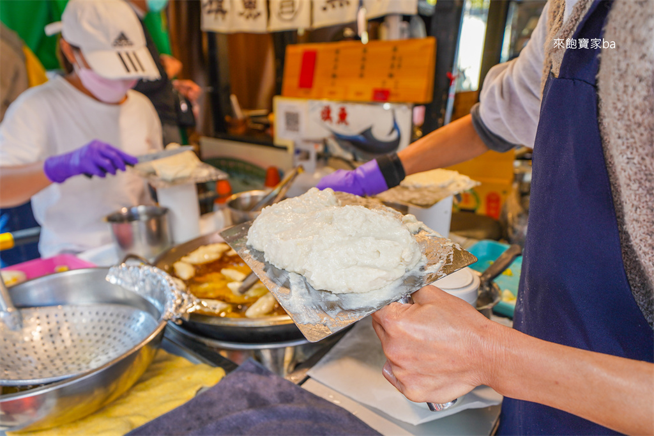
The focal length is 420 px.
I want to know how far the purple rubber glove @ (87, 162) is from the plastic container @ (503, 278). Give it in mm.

Roughly 765 mm.

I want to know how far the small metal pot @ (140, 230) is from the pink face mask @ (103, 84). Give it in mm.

Roughly 430 mm.

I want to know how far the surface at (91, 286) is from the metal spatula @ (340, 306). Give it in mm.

Roughly 400 mm.

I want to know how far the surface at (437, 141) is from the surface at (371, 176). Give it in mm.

Roughly 116 mm.

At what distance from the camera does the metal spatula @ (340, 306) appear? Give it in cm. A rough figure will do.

41 cm, roughly.

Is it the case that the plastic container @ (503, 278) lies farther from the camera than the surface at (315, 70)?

no

